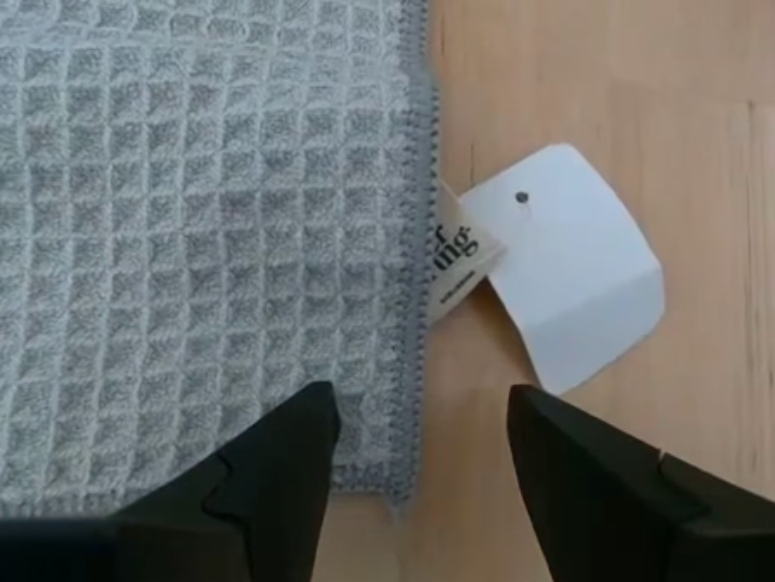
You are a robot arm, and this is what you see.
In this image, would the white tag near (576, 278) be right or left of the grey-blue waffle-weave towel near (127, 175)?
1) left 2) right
2) right
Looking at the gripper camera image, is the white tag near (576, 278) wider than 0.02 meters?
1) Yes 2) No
1) Yes
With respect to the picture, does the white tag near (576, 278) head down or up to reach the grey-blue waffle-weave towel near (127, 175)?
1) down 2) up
2) up
